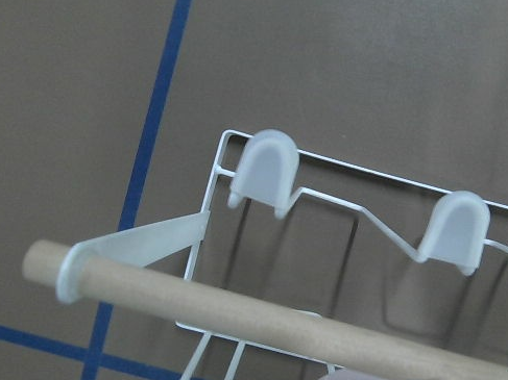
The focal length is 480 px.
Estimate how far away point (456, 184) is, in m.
0.319
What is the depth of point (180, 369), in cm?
32.9
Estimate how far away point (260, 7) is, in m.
0.313
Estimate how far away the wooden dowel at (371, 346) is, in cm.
15.2
